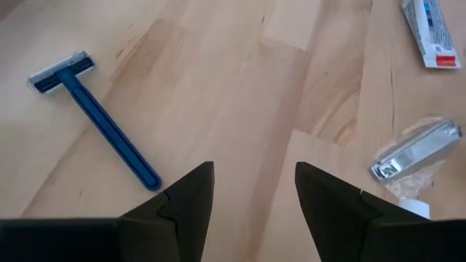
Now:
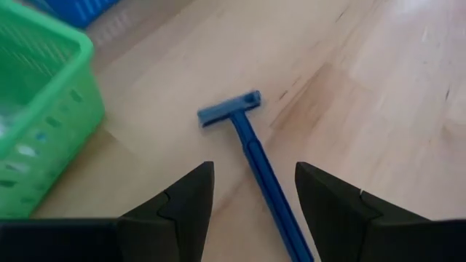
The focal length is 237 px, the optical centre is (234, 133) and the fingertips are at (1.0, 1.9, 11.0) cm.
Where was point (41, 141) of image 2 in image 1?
out of view
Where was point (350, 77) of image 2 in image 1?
[179, 25]
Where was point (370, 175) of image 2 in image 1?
[199, 96]
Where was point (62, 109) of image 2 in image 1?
out of view
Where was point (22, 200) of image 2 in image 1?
out of view
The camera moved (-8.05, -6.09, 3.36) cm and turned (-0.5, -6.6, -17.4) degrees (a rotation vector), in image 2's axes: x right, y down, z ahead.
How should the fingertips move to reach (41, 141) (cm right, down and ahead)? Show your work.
In image 1: out of view, so can't triangulate
Depth by eye ≈ 9.6 cm
Right of the camera ≈ -8.0 cm
Down from the camera ≈ 0.3 cm
Offset = (right, down, depth) - fingertips = (-8.0, 0.3, 9.6) - (1.0, 1.9, 11.0) = (-9.0, -1.6, -1.4) cm
Between the fingers? no
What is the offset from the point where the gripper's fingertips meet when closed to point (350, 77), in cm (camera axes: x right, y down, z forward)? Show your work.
In image 1: (179, 25)
Lens distortion: small
With the camera's turn undone = (179, 25) rotated by (0.5, 6.6, 17.4) degrees = (241, 16)
Disparity in x = 241 - 350 = -109 px
Pixels from centre = 241 - 234 = 7 px
Depth = (focal length * move right - pixels from centre * move ahead) / disparity = (237 * (-8.05) - 7 * 3.36) / (-109) = (-1907.85 - 23.52) / (-109) = -1931.37 / (-109) = 17.7 cm
Right of the camera = (x - centre x) * depth / focal length = (350 - 234) * 17.7 / 237 = 8.7 cm
Down from the camera = (y - centre y) * depth / focal length = (77 - 133) * 17.7 / 237 = -4.2 cm
Offset = (right, down, depth) - fingertips = (8.7, -4.2, 17.7) - (1.0, 1.9, 11.0) = (7.7, -6.1, 6.7) cm
Between the fingers? no
